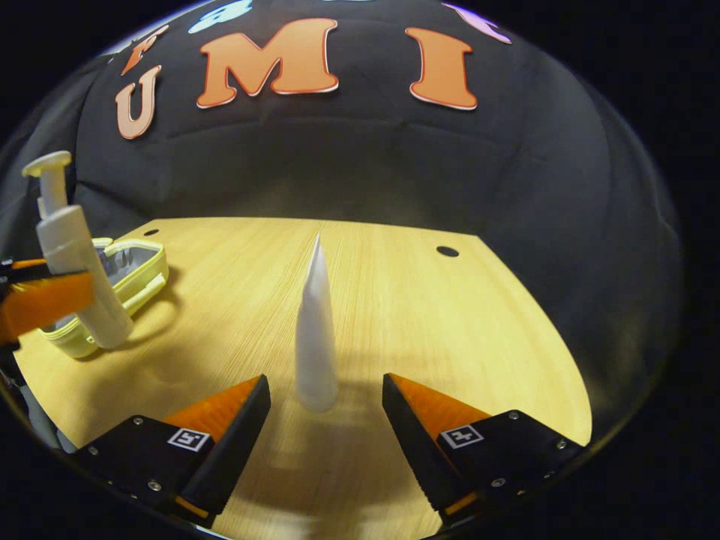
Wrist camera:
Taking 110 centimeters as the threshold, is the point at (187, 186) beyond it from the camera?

no

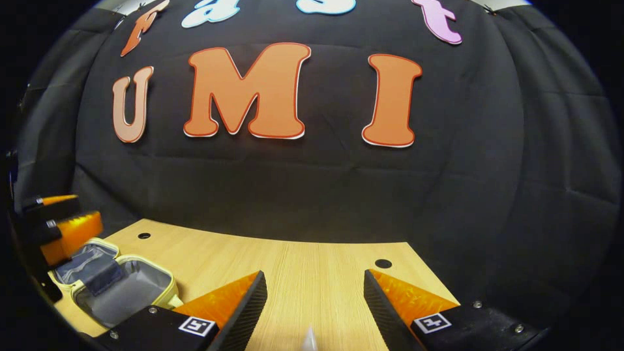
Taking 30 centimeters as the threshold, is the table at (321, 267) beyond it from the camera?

yes

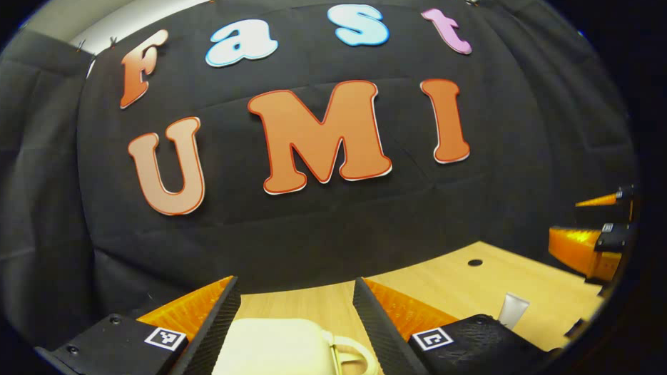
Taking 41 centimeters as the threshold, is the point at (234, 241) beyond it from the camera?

yes

